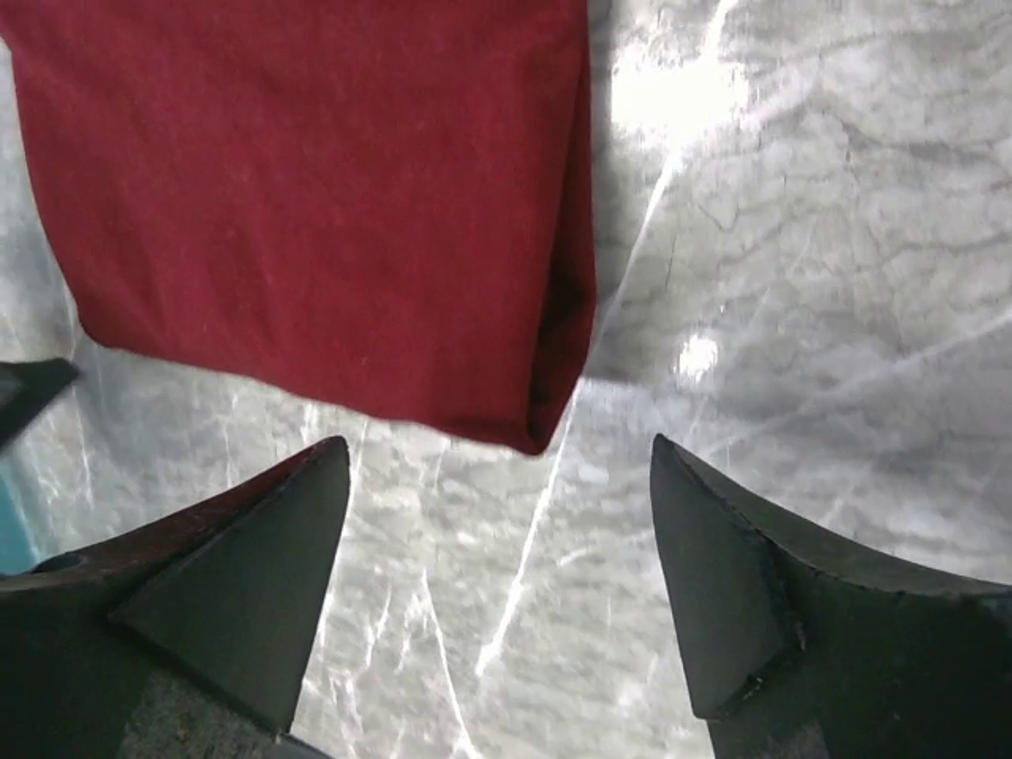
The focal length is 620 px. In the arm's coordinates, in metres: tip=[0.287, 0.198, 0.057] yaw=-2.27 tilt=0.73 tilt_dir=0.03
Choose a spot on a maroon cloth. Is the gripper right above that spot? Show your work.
Maroon cloth: pixel (321, 198)
Going straight down, the gripper lands at: (567, 402)
Error right in the image ~ -0.083 m
Error up in the image ~ 0.055 m
Image right, in the arm's axes = (cos(yaw), sin(yaw)) = (cos(-2.27), sin(-2.27)) = (-0.644, -0.765)
Image up, in the arm's axes = (-sin(yaw), cos(yaw)) = (0.765, -0.644)
Move = error right * image right + error up * image up = -0.083 * (-0.644, -0.765) + 0.055 * (0.765, -0.644) = (0.096, 0.028) m
Goal = tip + move = (0.287, 0.198) + (0.096, 0.028) = (0.383, 0.226) m
Length of the move = sqrt(0.096**2 + 0.028**2) = 0.100 m
Lined up (within 0.02 m)? 0.100 >= 0.02, so no
